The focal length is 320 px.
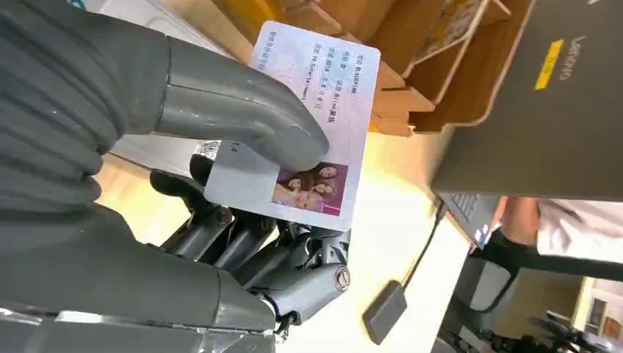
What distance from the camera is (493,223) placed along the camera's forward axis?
0.61 metres

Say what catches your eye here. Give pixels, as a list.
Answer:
- wooden organiser [411, 65]
- table [382, 220]
- small black sensor [386, 313]
- laptop [543, 95]
- card [344, 140]

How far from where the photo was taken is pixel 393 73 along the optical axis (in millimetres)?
193

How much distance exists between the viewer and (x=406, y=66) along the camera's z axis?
7.78 inches

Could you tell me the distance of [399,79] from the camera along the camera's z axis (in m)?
0.20

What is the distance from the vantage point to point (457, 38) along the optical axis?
17.3cm
